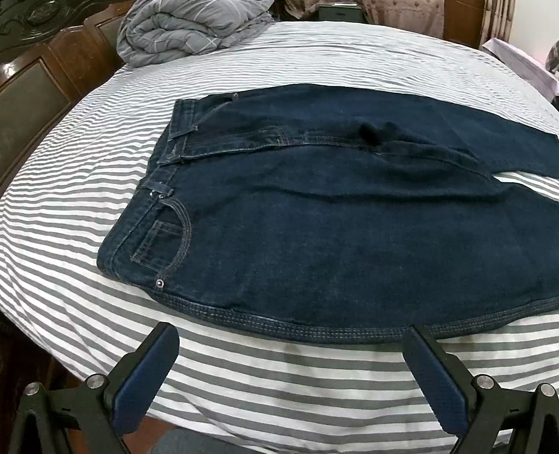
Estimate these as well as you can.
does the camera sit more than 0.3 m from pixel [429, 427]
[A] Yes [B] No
B

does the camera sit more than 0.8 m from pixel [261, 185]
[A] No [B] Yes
A

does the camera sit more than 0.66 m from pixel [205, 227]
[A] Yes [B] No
B

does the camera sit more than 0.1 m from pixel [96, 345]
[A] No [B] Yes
B

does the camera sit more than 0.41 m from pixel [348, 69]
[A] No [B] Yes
B

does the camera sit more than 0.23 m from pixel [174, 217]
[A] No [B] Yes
B

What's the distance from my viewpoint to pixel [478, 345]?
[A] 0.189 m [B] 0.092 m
A

